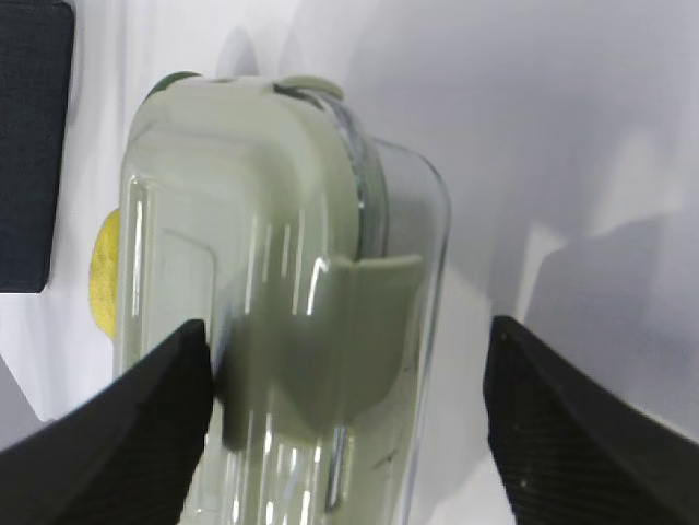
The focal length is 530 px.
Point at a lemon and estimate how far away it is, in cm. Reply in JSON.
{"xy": [105, 275], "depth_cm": 23.2}
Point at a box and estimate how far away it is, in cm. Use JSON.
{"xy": [274, 275], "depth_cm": 10.1}
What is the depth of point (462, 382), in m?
0.145
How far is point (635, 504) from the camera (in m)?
0.061
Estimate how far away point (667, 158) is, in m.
0.107
